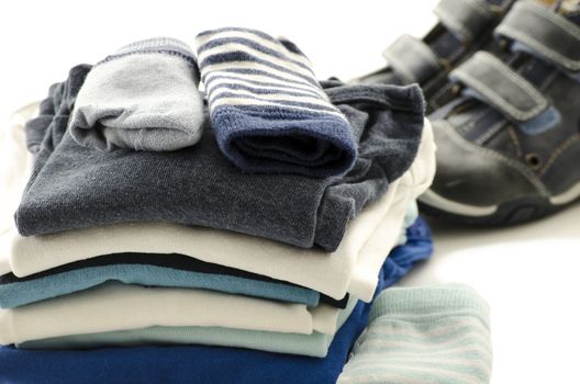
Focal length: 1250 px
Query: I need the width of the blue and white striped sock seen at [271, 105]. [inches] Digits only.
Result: 2.1
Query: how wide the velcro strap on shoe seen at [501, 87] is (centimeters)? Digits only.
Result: 2.6
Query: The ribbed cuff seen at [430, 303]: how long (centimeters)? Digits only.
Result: 5.5
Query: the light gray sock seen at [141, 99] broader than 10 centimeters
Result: No.
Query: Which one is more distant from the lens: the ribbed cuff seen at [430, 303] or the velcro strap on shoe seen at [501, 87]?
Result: velcro strap on shoe
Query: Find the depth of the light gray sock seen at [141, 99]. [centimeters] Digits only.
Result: 58.4
